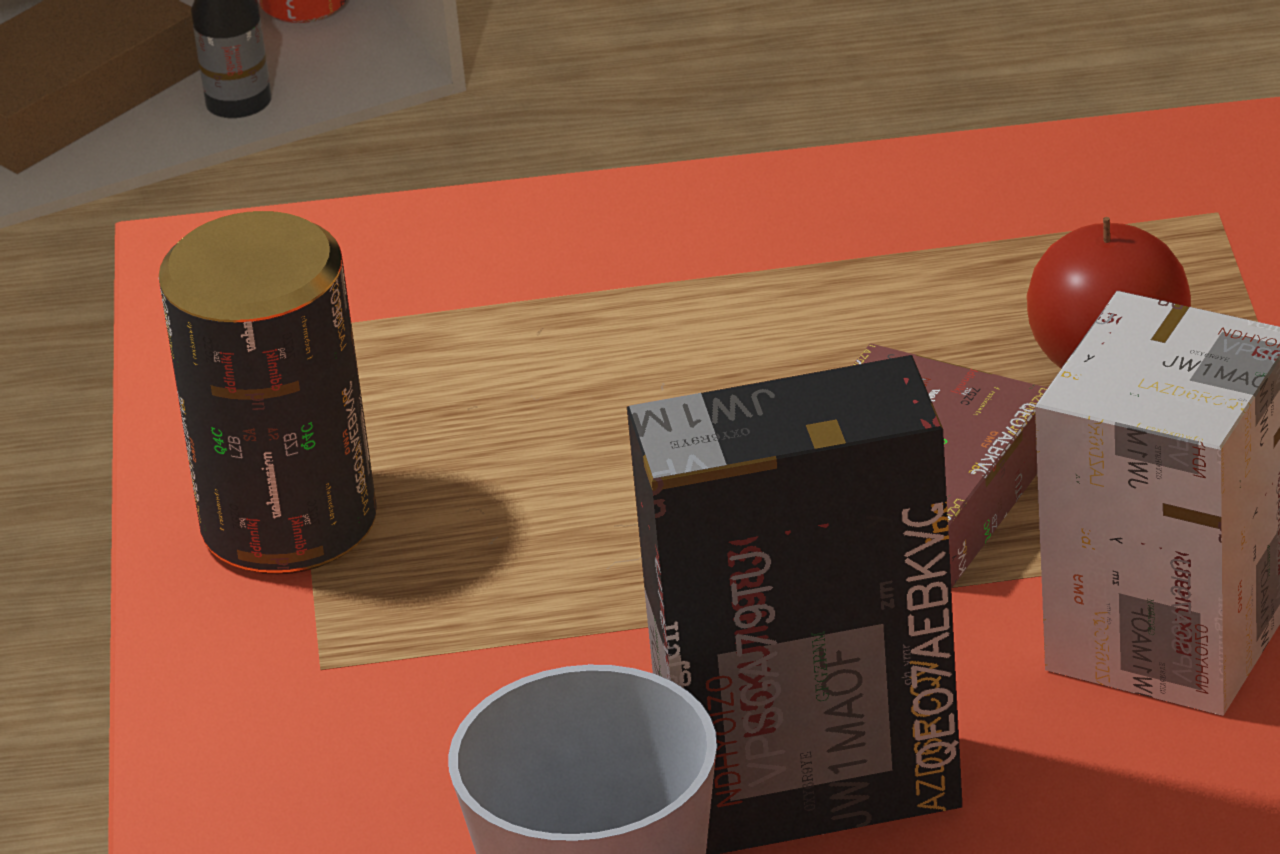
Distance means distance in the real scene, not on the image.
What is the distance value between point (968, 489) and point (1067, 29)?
1.793 meters

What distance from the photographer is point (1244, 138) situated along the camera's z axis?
6.633ft

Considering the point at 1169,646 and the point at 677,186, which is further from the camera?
the point at 677,186

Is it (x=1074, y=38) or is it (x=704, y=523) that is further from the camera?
(x=1074, y=38)

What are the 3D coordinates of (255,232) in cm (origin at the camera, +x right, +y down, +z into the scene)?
(-13.8, -7.0, 180.4)

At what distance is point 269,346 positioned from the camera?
5.827 ft

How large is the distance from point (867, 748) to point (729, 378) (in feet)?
0.879

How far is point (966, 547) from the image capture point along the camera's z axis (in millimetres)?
1808

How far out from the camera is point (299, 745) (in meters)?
1.764

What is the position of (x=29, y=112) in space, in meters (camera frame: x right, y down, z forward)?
(-0.423, -0.218, 3.481)

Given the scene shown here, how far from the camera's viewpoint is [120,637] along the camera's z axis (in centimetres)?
182.0

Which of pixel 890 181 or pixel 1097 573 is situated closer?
pixel 1097 573

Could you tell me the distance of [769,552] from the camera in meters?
1.628

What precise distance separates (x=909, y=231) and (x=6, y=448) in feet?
4.504

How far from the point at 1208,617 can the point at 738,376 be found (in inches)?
10.68

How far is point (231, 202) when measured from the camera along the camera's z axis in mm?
3465

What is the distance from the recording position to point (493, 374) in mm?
1932

